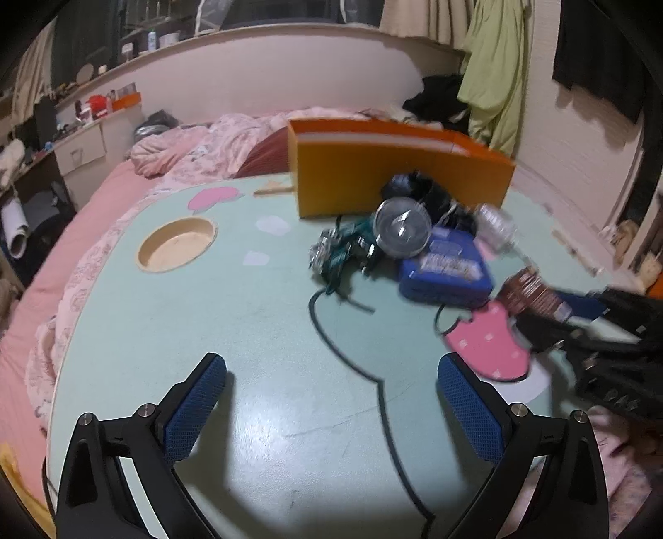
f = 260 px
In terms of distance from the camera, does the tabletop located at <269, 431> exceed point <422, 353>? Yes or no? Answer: No.
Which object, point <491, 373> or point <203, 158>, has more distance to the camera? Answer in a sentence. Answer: Comparing point <491, 373> with point <203, 158>, the object at greater depth is point <203, 158>.
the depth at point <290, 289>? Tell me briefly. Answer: The scene depth at point <290, 289> is 15.6 cm.
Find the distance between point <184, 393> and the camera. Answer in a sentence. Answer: Seen from the camera, point <184, 393> lies at a depth of 7.5 cm.
